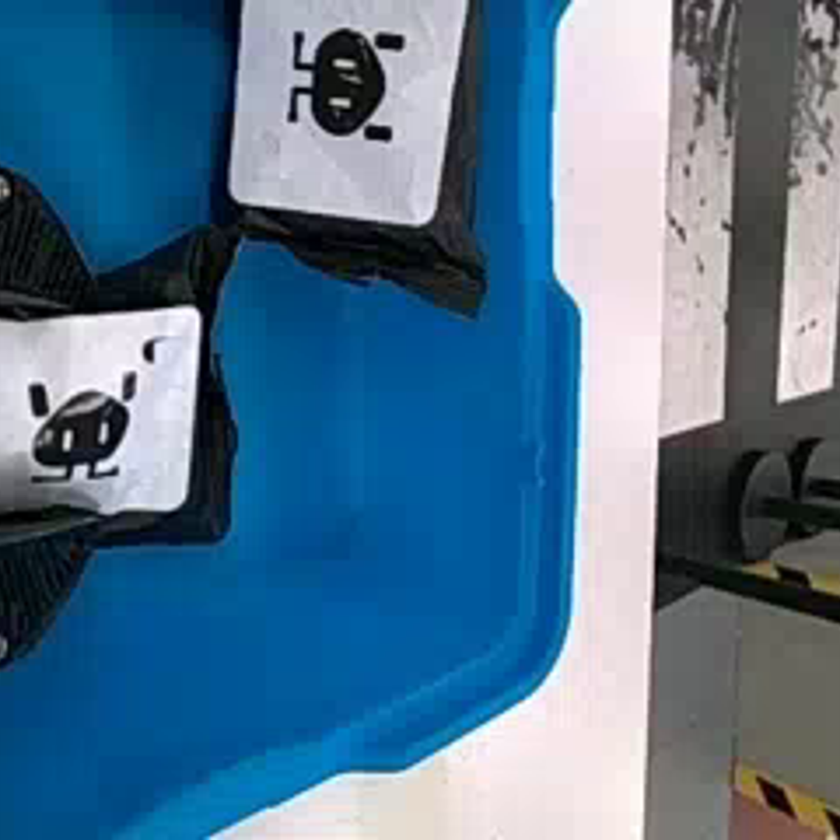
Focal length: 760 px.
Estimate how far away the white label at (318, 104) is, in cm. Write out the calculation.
True size ~ 5.4 cm
Endpoints: (240, 98), (449, 114)
Apparent size = sqrt((449 - 240)**2 + (114 - 98)**2) = 210 px
Depth = focal length * true size / apparent size = 760 * 5.4 / 210 = 19.5 cm
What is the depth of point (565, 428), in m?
0.226
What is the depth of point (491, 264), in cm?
22.2
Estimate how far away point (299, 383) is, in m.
0.252
